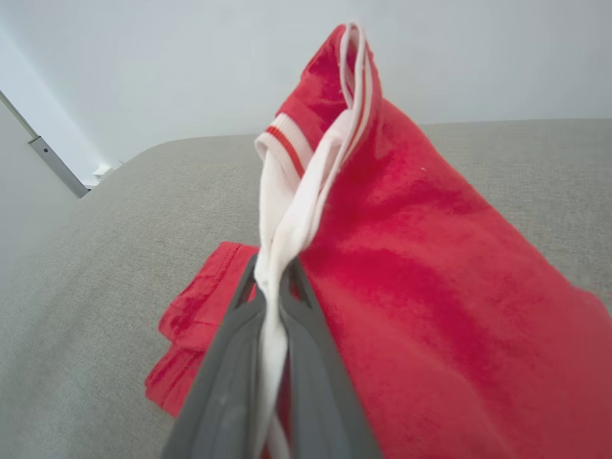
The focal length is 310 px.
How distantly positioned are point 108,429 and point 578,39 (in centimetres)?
65.4

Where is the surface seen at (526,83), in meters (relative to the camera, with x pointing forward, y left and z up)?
(0.467, -0.309, 0.204)

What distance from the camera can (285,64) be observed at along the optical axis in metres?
0.593

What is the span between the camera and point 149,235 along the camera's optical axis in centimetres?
36.9

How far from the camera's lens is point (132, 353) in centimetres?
24.5

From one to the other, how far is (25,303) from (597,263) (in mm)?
558

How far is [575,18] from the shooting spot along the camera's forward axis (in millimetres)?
402

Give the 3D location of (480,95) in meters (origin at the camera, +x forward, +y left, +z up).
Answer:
(0.501, -0.262, 0.201)

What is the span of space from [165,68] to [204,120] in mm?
135

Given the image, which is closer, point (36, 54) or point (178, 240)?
point (178, 240)

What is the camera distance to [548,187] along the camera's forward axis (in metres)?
0.245

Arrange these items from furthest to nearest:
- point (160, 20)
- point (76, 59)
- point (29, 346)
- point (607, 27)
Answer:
point (76, 59) > point (160, 20) > point (607, 27) > point (29, 346)

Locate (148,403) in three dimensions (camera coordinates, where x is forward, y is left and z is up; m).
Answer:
(0.209, 0.115, -0.126)

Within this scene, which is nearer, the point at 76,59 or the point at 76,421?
the point at 76,421

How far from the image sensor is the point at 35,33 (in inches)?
31.45

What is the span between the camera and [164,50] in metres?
0.678

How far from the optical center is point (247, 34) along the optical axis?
0.585m

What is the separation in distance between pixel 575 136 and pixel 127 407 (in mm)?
434

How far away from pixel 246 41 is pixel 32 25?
2.170 ft

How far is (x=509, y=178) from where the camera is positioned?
10.45 inches

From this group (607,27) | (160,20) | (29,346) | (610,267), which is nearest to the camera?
(610,267)

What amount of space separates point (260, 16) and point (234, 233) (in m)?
0.444

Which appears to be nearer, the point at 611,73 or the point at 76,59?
the point at 611,73
